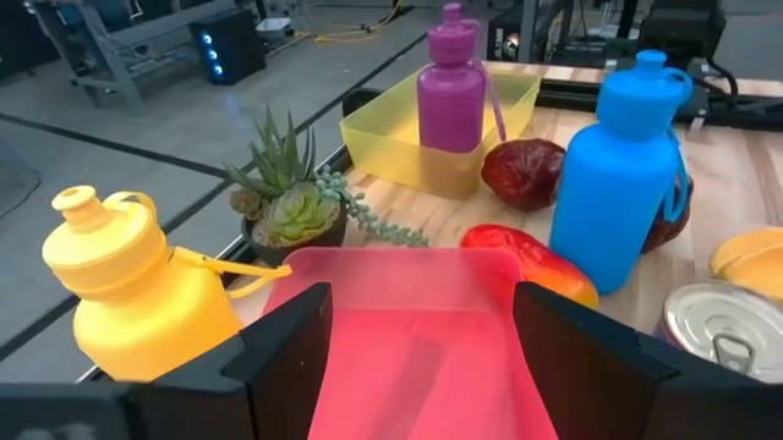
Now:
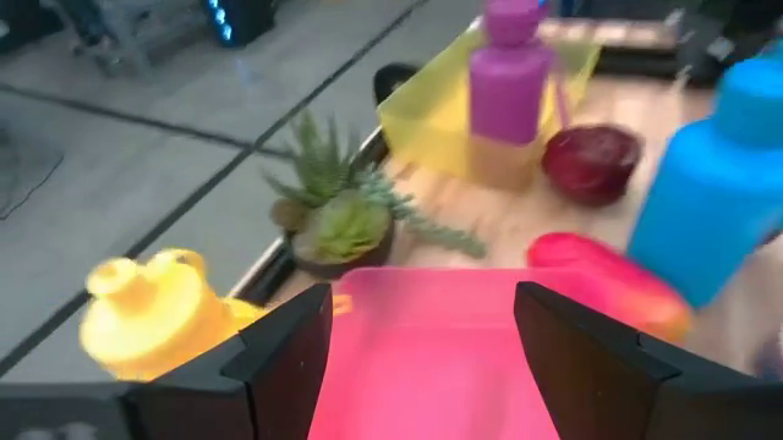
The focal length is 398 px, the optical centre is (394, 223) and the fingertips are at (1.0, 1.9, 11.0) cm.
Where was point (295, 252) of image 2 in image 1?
[254, 240]
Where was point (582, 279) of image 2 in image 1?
[502, 257]
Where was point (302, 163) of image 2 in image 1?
[263, 158]
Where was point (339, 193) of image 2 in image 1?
[294, 186]
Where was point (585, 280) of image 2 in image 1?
[504, 258]
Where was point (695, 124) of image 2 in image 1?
[591, 126]
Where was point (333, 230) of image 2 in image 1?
[287, 215]
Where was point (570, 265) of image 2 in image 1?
[495, 249]
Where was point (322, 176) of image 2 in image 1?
[280, 170]
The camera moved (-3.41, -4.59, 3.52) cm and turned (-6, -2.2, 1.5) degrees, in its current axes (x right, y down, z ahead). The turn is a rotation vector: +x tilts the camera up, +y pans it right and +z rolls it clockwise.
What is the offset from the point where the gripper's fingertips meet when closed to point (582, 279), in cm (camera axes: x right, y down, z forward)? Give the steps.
Same point in image 1: (502, 257)
Lens distortion: small
With the camera's turn undone = (502, 257) rotated by (6, 2.2, -1.5) degrees = (519, 212)
Parallax in y = 212 − 279 = -67 px
Pixels from centre = 212 − 223 = -11 px
Depth = (focal length × move down − pixels from centre × move ahead) / parallax = (398 × (-4.59) − (-11) × 3.52) / (-67) = (-1826.82 − (-38.72)) / (-67) = -1788.1 / (-67) = 26.7 cm
Right of the camera ≈ 12.8 cm
Down from the camera ≈ 3.8 cm
From the fingertips = (right, down, depth) − fingertips = (12.8, 3.8, 26.7) − (1.0, 1.9, 11.0) = (11.8, 1.9, 15.7) cm
Would the fingertips close on that exact spot? no
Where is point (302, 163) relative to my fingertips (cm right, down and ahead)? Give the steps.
Same point in image 1: (263, 158)
Lens distortion: small
With the camera's turn undone = (263, 158) rotated by (6, 2.2, -1.5) degrees = (275, 119)
Parallax in y = 119 − 163 = -44 px
Pixels from centre = 119 − 223 = -104 px
Depth = (focal length × move down − pixels from centre × move ahead) / parallax = (398 × (-4.59) − (-104) × 3.52) / (-44) = (-1826.82 − (-366.08)) / (-44) = -1460.74 / (-44) = 33.2 cm
Right of the camera = (x − centre x) × depth / focal length = (302 − 394) × 33.2 / 398 = -7.7 cm
Down from the camera = (y − centre y) × depth / focal length = (163 − 223) × 33.2 / 398 = -5.0 cm
From the fingertips = (right, down, depth) − fingertips = (-7.7, -5.0, 33.2) − (1.0, 1.9, 11.0) = (-8.7, -6.9, 22.2) cm
Would the fingertips close on that exact spot? no
